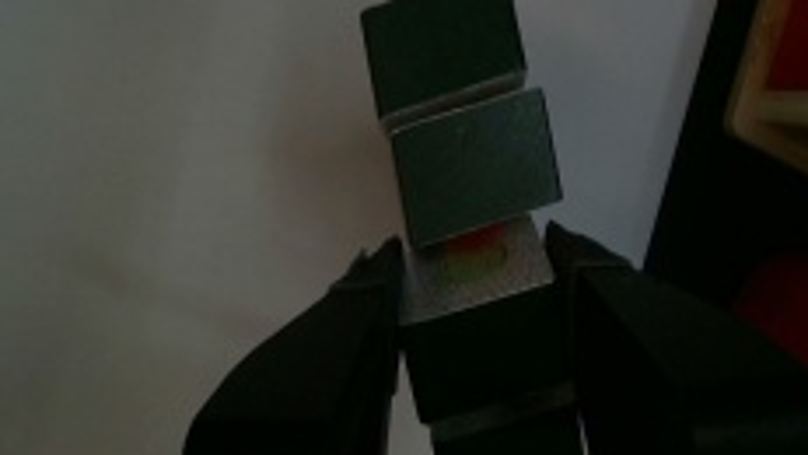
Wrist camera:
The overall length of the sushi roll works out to 3.2 cm.
